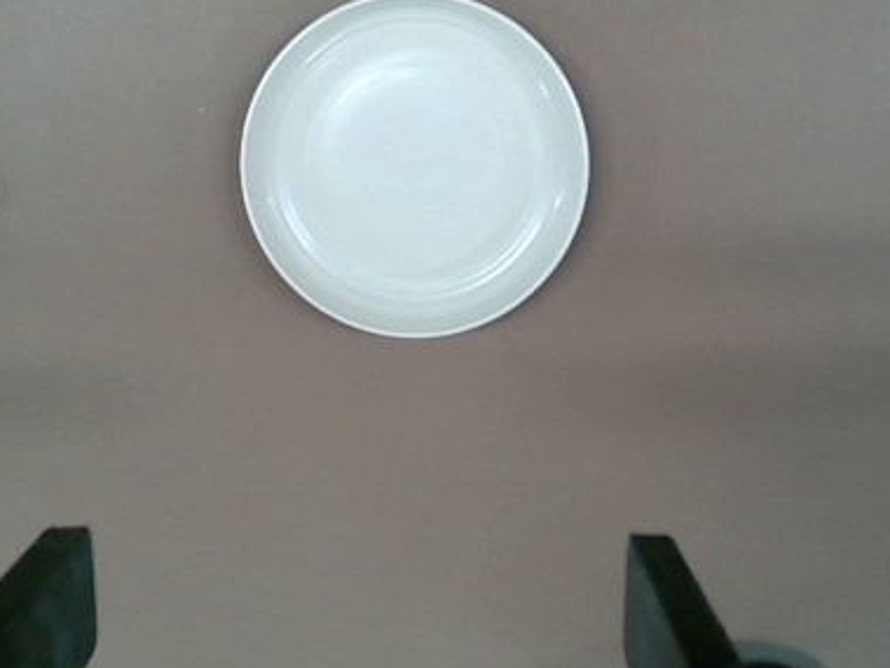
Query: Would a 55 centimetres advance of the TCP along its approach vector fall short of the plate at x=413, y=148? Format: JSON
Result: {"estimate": false}
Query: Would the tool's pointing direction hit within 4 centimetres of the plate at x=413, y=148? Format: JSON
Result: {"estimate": false}
